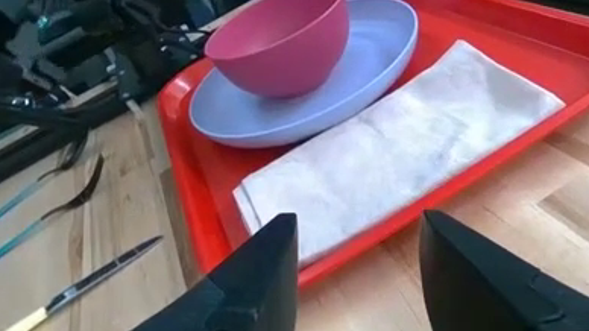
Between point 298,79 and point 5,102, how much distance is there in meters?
0.431

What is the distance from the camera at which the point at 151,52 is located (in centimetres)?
68.5

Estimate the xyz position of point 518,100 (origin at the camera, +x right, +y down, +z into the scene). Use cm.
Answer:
(16.0, -4.6, 34.5)

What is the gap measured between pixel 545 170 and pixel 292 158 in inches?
7.52

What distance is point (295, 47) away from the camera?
0.424m

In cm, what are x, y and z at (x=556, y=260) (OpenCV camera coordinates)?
(14.1, 5.1, 26.1)

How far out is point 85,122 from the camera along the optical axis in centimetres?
69.3

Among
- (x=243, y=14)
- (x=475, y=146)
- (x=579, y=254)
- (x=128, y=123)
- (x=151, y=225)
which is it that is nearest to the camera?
(x=579, y=254)

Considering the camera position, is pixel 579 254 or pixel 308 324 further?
pixel 308 324

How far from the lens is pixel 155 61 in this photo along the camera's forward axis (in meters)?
0.689

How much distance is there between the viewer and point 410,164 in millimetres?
350

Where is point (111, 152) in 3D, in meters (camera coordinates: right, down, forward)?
(-0.223, -0.016, 0.608)

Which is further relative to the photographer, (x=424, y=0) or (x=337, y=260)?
(x=424, y=0)

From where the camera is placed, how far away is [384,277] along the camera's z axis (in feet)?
0.982

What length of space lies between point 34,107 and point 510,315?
72.2 cm

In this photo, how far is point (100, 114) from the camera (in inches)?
27.39

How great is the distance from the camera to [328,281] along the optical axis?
1.036 ft

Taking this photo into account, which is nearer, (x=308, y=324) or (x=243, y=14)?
(x=308, y=324)

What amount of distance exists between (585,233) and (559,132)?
0.089 m

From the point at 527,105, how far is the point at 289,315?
0.306 metres

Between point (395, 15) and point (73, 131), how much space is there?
0.468 meters

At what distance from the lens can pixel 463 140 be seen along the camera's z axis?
13.54 inches

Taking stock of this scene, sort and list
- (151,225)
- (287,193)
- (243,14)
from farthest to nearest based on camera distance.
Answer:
(243,14) → (151,225) → (287,193)
